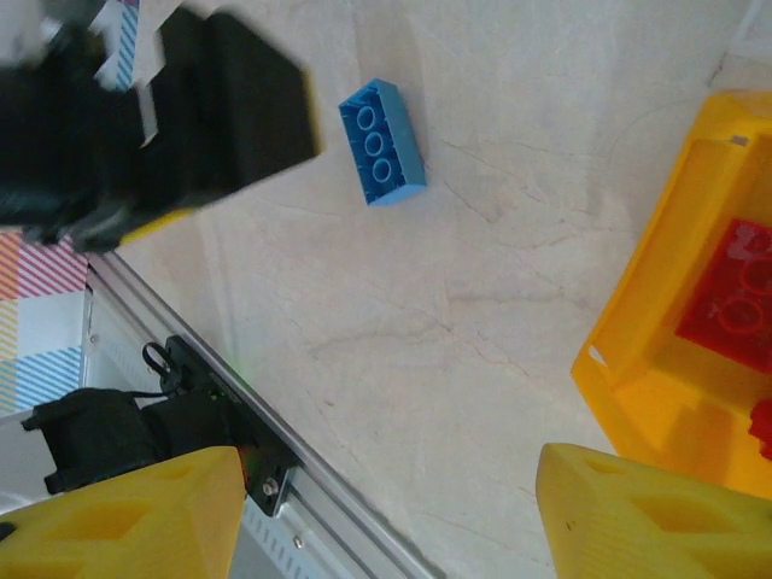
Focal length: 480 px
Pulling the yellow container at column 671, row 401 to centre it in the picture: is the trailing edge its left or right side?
Right

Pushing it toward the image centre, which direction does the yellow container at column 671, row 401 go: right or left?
Left

